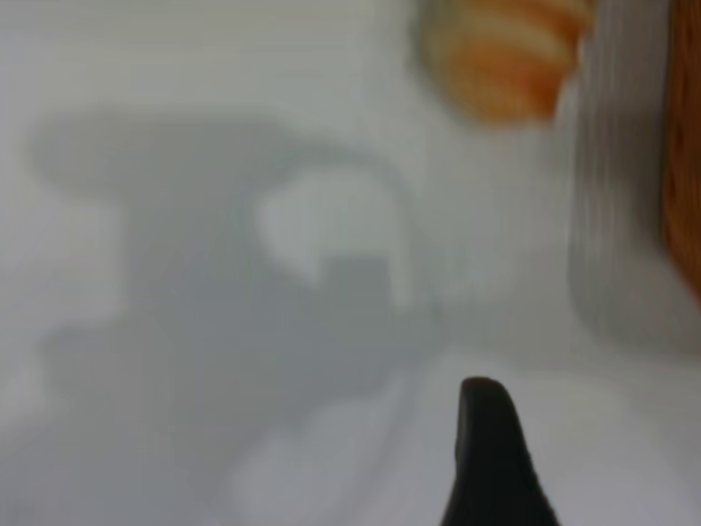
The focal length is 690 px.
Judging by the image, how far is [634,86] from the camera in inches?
12.02

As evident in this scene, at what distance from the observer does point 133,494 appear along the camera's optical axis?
0.27 m

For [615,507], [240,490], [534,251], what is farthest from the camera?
[615,507]

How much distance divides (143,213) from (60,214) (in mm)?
29

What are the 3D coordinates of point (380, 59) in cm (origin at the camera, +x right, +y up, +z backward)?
(1.2, 8.2, -27.9)

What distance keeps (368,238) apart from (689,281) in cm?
13.5

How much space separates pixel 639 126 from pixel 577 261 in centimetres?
6.6

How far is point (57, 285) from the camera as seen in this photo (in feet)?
0.85

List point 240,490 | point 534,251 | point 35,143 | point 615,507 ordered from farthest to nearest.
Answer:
point 615,507, point 534,251, point 240,490, point 35,143

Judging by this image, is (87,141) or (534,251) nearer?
(87,141)

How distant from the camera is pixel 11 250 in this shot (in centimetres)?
25.4

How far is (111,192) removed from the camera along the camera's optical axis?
260 mm

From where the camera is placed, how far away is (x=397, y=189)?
28.5 cm

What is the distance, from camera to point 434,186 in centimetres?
28.9

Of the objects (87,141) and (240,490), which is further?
(240,490)

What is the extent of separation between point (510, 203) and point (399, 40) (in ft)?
0.27

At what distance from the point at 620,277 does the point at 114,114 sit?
223 millimetres

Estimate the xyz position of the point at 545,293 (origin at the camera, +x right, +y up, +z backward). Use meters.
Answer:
(0.086, -0.013, -0.304)

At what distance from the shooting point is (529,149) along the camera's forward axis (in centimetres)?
29.7

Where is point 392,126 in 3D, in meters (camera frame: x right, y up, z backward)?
(0.017, 0.056, -0.282)

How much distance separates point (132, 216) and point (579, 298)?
192mm

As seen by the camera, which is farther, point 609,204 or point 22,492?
point 609,204

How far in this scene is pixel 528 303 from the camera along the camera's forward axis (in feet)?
0.99
